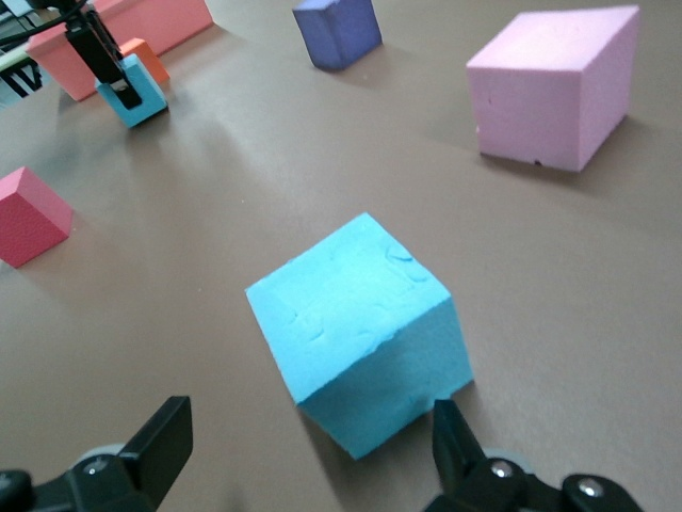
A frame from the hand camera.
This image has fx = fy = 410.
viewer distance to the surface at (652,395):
15 centimetres
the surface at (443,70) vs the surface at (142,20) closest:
the surface at (443,70)
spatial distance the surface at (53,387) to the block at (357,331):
24 centimetres
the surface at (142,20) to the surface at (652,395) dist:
88 centimetres
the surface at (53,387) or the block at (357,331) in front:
the block at (357,331)
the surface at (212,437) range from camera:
20 centimetres
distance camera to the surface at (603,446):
15 centimetres
